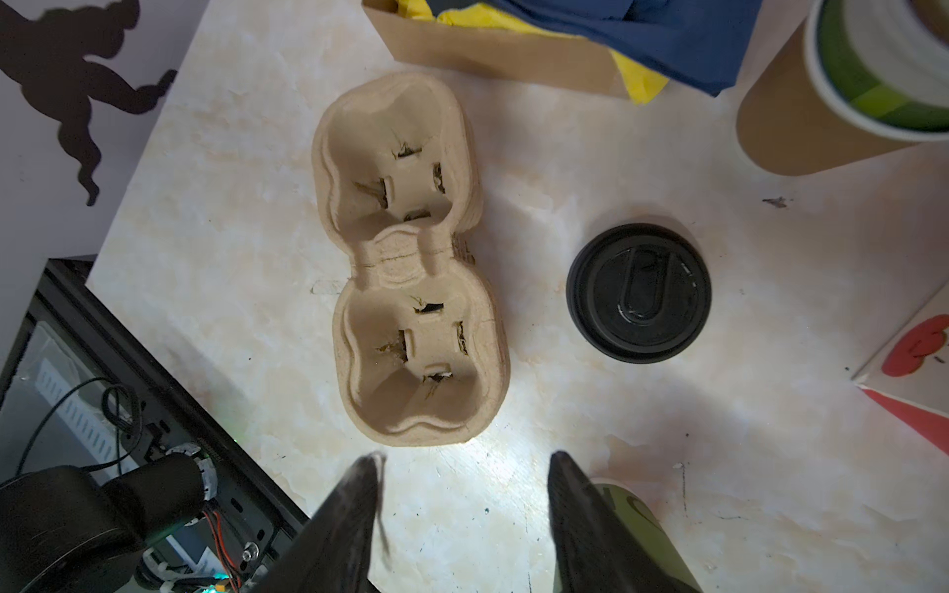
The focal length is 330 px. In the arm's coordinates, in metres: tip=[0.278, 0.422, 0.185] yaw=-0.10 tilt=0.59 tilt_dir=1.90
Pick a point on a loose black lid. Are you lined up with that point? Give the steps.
Loose black lid: at (638, 293)
Spot straight below the gripper: (502, 387)
Error right in the image: about 0.083 m
Error up in the image: about 0.051 m
Image right, in the arm's axes = (cos(yaw), sin(yaw)) = (cos(-0.10), sin(-0.10)) = (0.995, -0.100)
Image up, in the arm's axes = (-sin(yaw), cos(yaw)) = (0.100, 0.995)
Move = error right * image right + error up * image up = 0.083 * (0.995, -0.100) + 0.051 * (0.100, 0.995) = (0.088, 0.042) m
Goal = tip + move = (0.278, 0.422) + (0.088, 0.042) = (0.366, 0.464) m
Distance to move = sqrt(0.088^2 + 0.042^2) = 0.098 m
Lined up (within 0.02 m)? 0.098 >= 0.02, so no
